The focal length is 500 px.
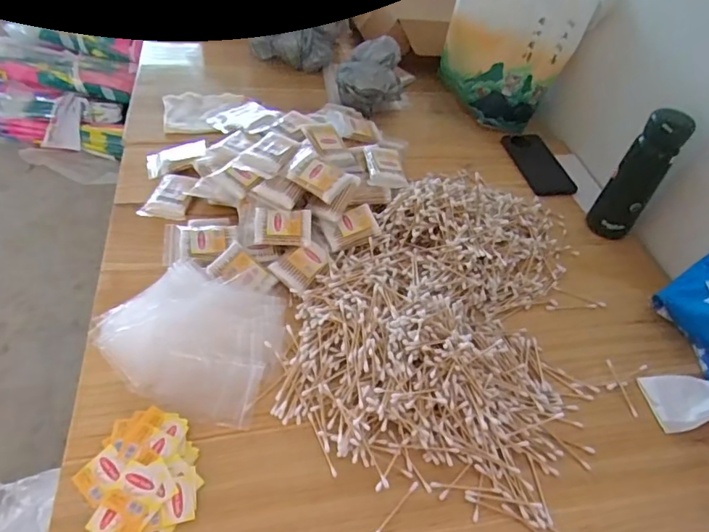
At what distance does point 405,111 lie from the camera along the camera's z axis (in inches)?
36.38

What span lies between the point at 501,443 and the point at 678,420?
0.188m

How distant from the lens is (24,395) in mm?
1078

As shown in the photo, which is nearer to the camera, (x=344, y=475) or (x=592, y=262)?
(x=344, y=475)

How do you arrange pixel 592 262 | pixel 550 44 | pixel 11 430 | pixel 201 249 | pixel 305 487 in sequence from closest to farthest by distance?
pixel 305 487 → pixel 201 249 → pixel 592 262 → pixel 550 44 → pixel 11 430

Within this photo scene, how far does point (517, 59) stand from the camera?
0.832 m

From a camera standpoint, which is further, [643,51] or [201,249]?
[643,51]

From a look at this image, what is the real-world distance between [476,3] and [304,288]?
588 mm

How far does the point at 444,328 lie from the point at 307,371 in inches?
6.16

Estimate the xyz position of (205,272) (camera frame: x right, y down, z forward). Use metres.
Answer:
(-0.175, 0.008, 0.584)

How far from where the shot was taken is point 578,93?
822 millimetres

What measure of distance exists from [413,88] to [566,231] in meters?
0.459

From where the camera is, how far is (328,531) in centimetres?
44.4

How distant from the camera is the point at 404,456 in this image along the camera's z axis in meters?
0.490

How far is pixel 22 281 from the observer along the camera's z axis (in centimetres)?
120.1

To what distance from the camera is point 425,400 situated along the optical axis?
51.0 cm

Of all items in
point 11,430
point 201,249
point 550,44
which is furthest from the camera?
point 11,430

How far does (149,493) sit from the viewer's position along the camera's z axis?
1.459ft

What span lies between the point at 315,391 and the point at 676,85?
0.617 metres

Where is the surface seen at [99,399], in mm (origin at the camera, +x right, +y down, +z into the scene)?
(-256, 134, 500)

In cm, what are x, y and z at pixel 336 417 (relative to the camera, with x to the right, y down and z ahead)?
(-1.9, 15.5, 50.7)

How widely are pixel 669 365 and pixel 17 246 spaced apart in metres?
1.378
